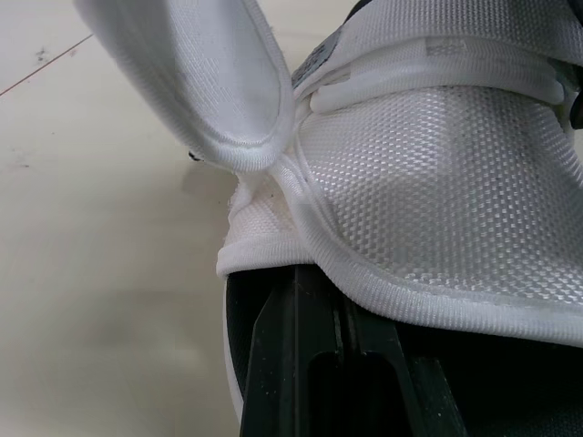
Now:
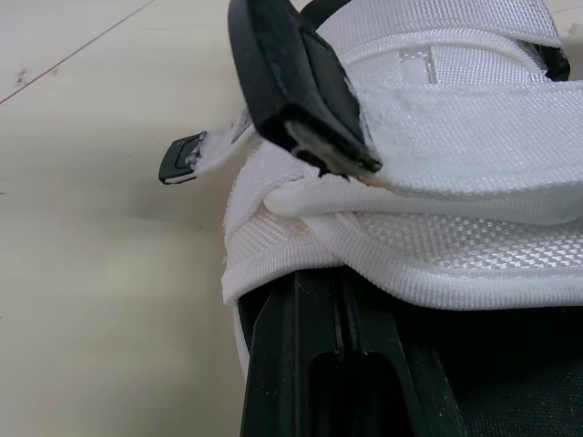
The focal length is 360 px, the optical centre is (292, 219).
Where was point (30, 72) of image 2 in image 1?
[49, 52]
